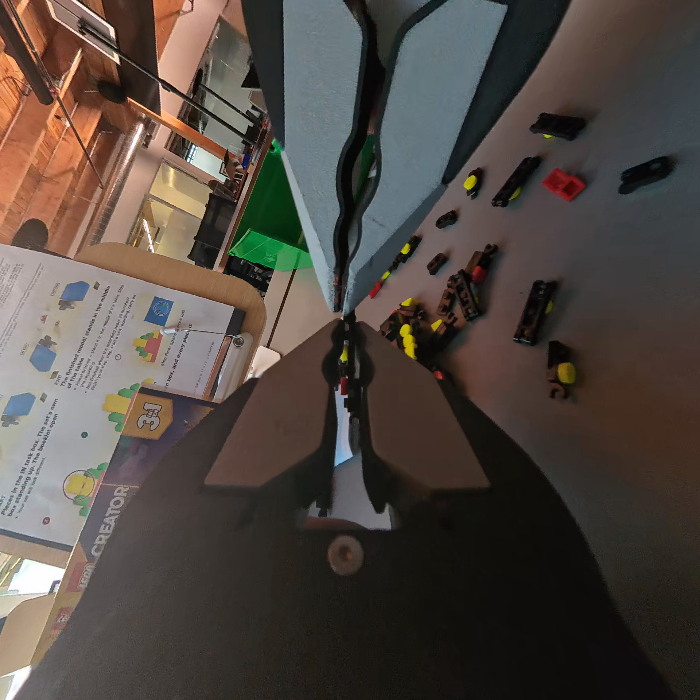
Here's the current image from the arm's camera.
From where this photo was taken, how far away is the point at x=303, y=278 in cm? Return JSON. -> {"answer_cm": 45.2}
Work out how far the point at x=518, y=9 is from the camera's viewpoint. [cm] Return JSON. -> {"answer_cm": 7.4}
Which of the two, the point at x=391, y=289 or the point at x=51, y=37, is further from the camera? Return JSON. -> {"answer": "point at x=51, y=37"}
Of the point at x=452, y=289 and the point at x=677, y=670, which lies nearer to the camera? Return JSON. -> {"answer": "point at x=677, y=670"}
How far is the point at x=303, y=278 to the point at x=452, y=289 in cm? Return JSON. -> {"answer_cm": 31.7}
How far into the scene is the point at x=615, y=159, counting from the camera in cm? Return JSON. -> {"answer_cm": 12.5}
